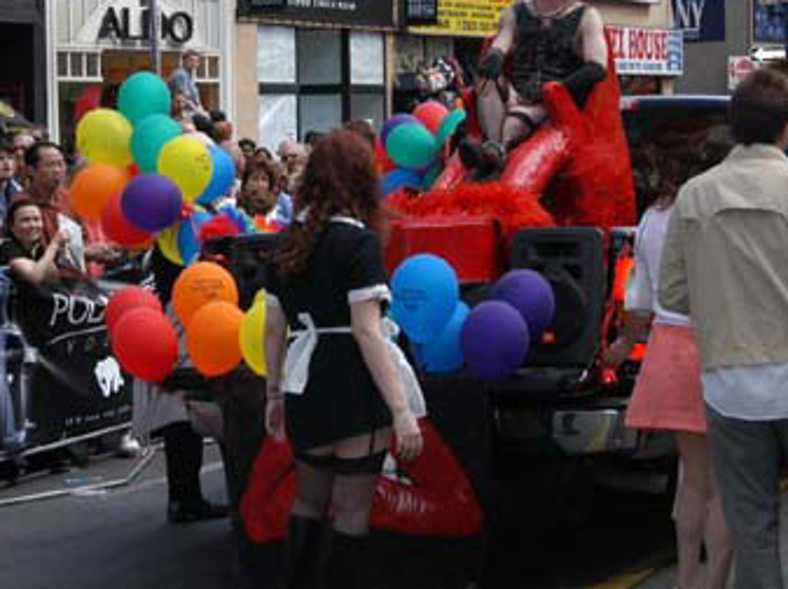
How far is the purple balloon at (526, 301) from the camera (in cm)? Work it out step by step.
Edge pixels: (501, 276), (551, 328)
True size ≈ 25.6 cm
Size in pixels = √((551 - 501)² + (328 - 276)²) = 72 px
Focal length ≈ 1800 px
Distance = focal length × true size / size in pixels = 1800 × 25.6 / 72 = 640.0 cm
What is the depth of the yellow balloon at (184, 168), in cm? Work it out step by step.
Edge pixels: (185, 132), (186, 203)
True size ≈ 29.6 cm
Size in pixels = √((186 - 185)² + (203 - 132)²) = 71 px
Distance = focal length × true size / size in pixels = 1800 × 29.6 / 71 = 750.4 cm
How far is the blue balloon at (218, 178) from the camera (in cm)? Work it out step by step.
Edge pixels: (222, 146), (211, 204)
True size ≈ 25.5 cm
Size in pixels = √((222 - 211)² + (204 - 146)²) = 59 px
Distance = focal length × true size / size in pixels = 1800 × 25.5 / 59 = 778.0 cm
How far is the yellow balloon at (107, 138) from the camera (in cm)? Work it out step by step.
Edge pixels: (104, 108), (104, 164)
True size ≈ 25.0 cm
Size in pixels = 164 - 108 = 56 px
Distance = focal length × true size / size in pixels = 1800 × 25.0 / 56 = 803.6 cm
